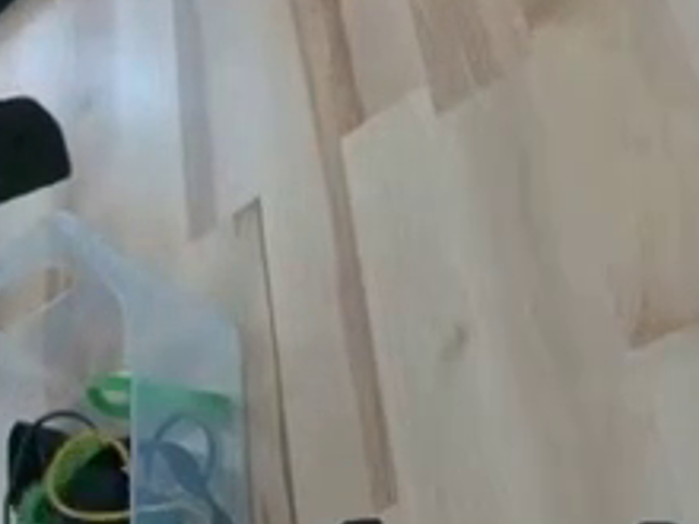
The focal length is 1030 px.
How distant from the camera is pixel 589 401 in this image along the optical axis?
0.956ft

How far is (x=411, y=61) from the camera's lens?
403mm

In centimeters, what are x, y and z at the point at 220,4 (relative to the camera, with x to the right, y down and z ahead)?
(-6.0, -12.1, 51.3)

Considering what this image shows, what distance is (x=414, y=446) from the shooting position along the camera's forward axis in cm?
32.9

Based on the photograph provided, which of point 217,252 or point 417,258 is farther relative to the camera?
point 217,252

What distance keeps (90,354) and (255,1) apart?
0.18m

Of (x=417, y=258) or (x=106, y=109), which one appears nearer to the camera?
(x=417, y=258)

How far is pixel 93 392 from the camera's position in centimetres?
42.3

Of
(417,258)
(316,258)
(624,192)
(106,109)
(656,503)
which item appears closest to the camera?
(656,503)

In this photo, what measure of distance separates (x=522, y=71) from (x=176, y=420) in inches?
6.87

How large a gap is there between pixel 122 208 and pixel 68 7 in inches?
7.11

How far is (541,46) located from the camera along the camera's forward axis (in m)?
0.36

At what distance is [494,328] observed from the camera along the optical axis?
325mm

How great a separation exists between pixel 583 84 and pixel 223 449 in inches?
7.24

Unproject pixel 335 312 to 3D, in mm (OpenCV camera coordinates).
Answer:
(-5, 19, 378)

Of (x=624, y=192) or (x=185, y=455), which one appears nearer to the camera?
(x=624, y=192)

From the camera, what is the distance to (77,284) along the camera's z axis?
503 millimetres

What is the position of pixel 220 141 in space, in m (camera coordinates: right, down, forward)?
(-0.056, -0.052, 0.469)

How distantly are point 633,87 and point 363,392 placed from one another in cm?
13.3

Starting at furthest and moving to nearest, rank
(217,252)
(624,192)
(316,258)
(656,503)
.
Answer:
(217,252) → (316,258) → (624,192) → (656,503)

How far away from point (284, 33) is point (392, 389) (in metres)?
0.19

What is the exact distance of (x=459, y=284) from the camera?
13.51 inches

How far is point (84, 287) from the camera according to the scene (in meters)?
0.50
